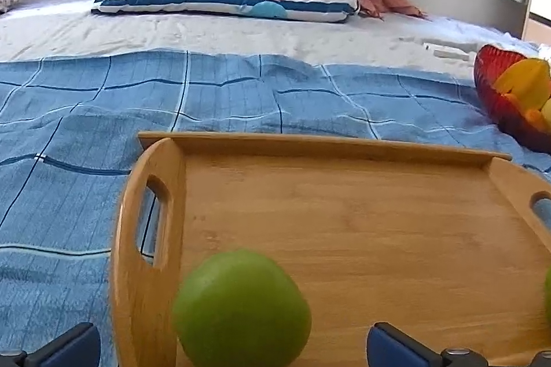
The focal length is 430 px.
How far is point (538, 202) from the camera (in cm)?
34.4
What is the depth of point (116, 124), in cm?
39.2
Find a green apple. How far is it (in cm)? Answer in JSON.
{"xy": [243, 320], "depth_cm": 16.9}
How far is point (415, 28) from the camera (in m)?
1.126
